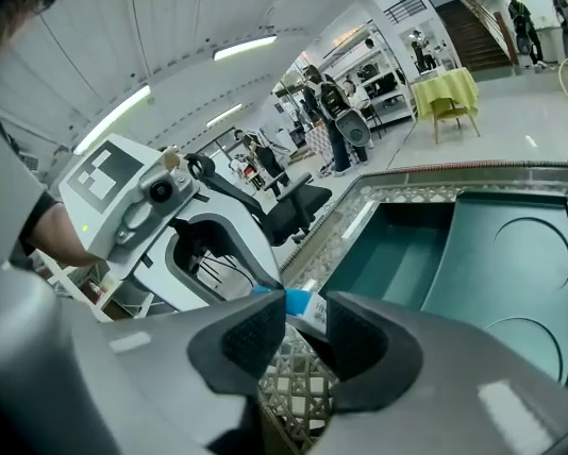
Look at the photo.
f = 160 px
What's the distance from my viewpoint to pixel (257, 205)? I'd say 97.4 cm.
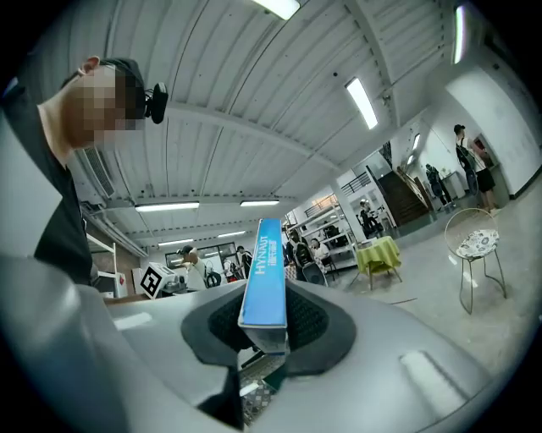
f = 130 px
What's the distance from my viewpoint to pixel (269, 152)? I'd say 221.8 cm.
